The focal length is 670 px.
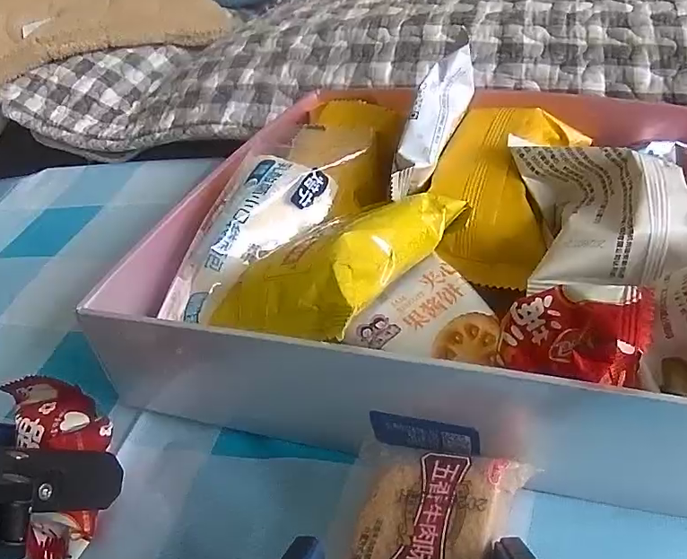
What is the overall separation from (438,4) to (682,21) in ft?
0.524

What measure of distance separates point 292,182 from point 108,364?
9.7 cm

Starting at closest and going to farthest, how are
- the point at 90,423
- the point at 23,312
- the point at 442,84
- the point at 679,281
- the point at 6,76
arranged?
the point at 679,281 < the point at 90,423 < the point at 442,84 < the point at 23,312 < the point at 6,76

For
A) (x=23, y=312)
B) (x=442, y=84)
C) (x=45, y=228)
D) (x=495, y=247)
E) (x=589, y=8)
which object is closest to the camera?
(x=495, y=247)

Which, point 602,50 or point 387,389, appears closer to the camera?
point 387,389

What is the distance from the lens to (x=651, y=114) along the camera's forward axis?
0.945 feet

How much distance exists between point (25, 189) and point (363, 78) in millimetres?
265

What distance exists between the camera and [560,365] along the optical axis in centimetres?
16.0

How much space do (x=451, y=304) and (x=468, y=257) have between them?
0.106ft

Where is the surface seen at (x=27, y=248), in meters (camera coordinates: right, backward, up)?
(-0.197, -0.386, 0.026)

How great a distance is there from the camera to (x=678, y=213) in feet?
0.660

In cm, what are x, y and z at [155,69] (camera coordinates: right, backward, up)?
(-16.2, -54.3, 18.5)

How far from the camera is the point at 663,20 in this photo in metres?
0.343

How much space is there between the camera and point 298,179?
25.7cm

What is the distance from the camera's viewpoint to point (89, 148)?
48.8 centimetres

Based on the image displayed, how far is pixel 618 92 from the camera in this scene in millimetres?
332

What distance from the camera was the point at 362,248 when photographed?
198mm

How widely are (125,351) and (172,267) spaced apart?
0.172 feet

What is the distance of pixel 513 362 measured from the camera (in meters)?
0.173

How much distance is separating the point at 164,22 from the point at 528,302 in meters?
0.500

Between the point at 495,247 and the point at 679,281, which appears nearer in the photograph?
the point at 679,281

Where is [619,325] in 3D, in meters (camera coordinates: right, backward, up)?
(0.064, -0.148, -0.009)

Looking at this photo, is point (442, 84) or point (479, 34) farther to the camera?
point (479, 34)
